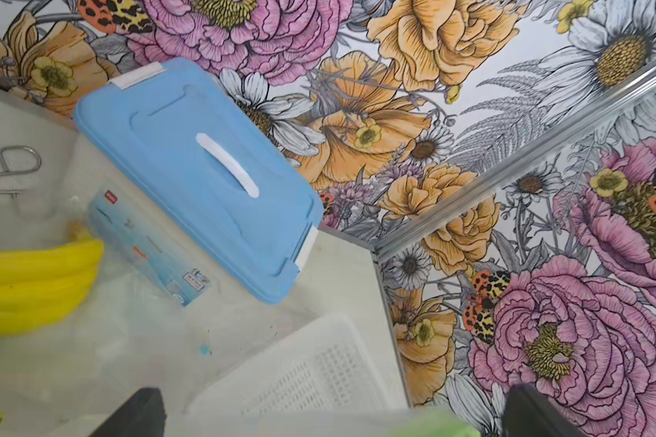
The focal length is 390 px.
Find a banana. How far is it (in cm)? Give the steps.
Location: (12, 288)
Opposite edges: (6, 251), (20, 334)
Size in the image = √((20 - 6)² + (334 - 251)²) = 84 px
Real size ≈ 9.4 cm
Distance = focal length · real size / size in the image = 390 · 9.4 / 84 = 43.6 cm
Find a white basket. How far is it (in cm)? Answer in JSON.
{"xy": [312, 371], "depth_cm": 69.9}
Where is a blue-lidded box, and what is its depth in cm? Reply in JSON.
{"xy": [197, 179], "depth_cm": 49.7}
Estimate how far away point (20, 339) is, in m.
0.432
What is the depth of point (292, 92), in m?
0.704
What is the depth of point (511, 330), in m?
0.846
